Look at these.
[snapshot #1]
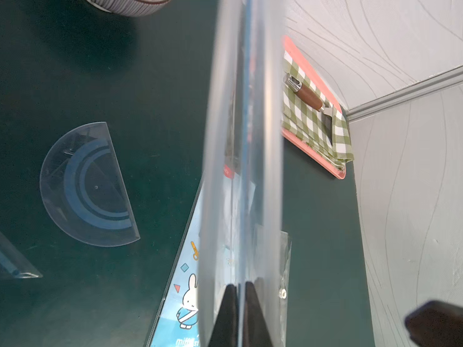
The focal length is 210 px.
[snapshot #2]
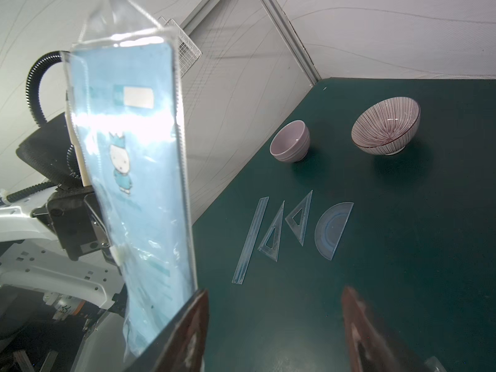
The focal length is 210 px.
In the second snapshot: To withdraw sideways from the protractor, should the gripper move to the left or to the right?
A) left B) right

A) left

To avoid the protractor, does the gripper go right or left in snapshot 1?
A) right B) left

A) right

